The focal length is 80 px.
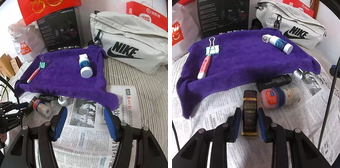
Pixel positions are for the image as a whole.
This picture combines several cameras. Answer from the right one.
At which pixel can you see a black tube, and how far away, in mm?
(274, 81), 150 mm

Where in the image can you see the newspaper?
(308, 116)

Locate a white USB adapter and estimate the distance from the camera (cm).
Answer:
(297, 75), 15.5 cm

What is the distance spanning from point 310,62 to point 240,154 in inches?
10.28

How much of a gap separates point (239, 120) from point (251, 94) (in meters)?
0.048

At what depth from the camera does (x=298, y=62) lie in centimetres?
16.3

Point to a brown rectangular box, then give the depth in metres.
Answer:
(250, 103), 0.120 metres

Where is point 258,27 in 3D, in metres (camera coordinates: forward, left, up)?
(0.349, -0.021, 0.310)

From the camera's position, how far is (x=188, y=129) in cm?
8.5

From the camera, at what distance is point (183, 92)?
0.083m

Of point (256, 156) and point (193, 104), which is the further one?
point (193, 104)

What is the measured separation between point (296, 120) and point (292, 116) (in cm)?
1.1

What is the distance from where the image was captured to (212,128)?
0.099 m

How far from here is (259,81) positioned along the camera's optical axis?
147 millimetres

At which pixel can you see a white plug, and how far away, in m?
[266, 38], 0.252 m

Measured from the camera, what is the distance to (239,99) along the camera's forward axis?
0.135m

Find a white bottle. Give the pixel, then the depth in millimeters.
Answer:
(281,44), 216 millimeters

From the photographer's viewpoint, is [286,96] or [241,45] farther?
[241,45]

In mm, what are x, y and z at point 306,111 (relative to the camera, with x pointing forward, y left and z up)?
(133, -107, -53)

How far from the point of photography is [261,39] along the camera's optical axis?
0.269 m

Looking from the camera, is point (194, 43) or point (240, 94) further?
point (194, 43)

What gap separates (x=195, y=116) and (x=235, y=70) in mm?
113

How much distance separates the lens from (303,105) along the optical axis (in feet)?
0.460
